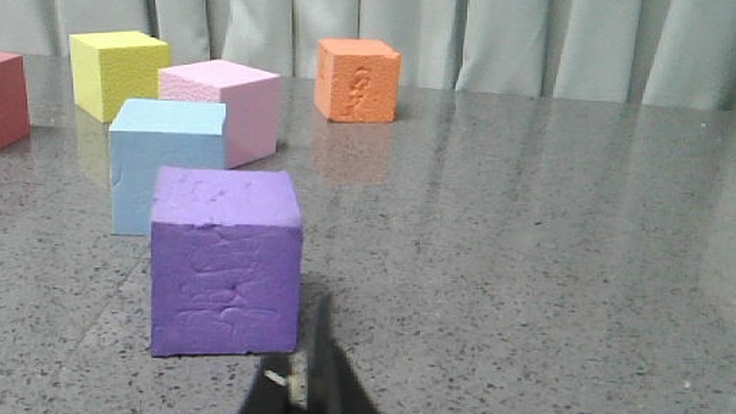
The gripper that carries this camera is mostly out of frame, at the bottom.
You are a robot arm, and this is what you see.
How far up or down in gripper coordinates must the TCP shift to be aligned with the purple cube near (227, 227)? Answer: Down 2.8cm
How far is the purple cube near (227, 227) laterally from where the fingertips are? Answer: Left 2.8cm
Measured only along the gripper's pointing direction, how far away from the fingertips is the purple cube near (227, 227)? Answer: 14.8cm
